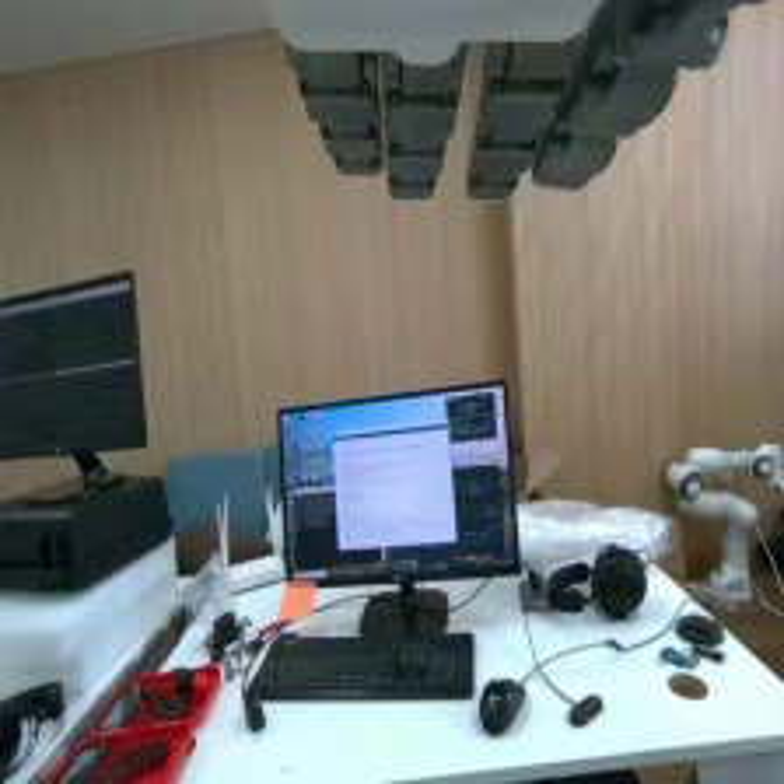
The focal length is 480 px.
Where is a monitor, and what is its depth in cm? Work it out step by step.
Position in the image: (397, 484)
Edge pixels: (283, 512), (513, 494)
Size in the image = √((513 − 283)² + (512 − 494)²) = 231 px
True size ≈ 53.7 cm
Depth = focal length × true size / size in the image = 480 × 53.7 / 231 = 111.6 cm
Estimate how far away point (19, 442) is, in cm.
127.6
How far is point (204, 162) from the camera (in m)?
2.892
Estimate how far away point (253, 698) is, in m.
0.891
